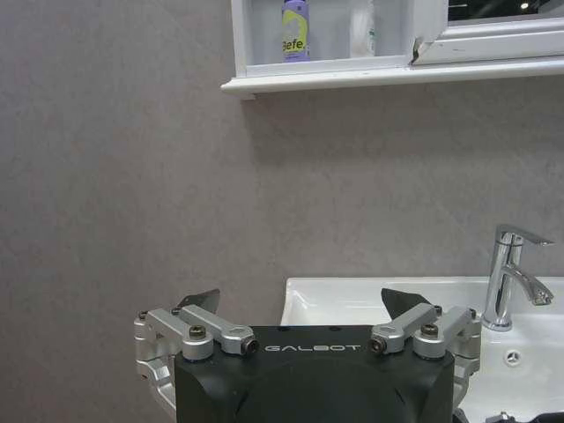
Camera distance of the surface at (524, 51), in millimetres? It's roughly 496mm from the lens.
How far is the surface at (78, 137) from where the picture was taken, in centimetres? Somewhere near 72.3cm.
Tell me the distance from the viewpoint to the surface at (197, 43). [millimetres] That's 656mm.
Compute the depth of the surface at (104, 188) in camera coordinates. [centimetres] The surface at (104, 188) sits about 74.2cm away.
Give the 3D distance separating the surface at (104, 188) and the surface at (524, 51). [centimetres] Around 79.1cm.
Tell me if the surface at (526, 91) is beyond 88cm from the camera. no
